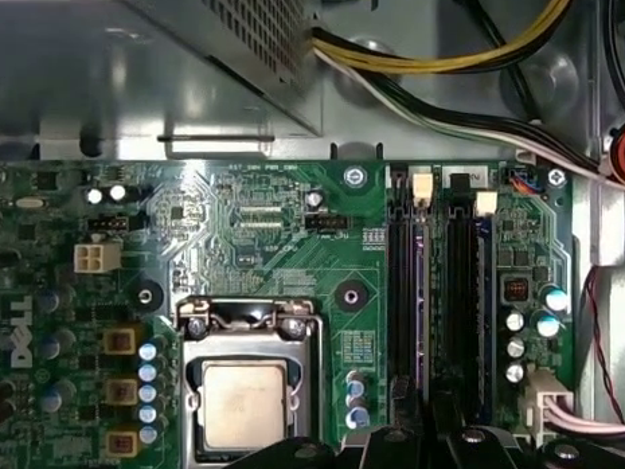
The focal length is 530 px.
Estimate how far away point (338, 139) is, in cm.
20.2
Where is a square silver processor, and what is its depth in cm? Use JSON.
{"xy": [245, 393], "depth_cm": 18.7}
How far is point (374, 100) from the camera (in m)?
0.202
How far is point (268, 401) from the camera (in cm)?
18.7
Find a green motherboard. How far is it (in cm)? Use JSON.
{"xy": [170, 317], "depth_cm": 19.2}
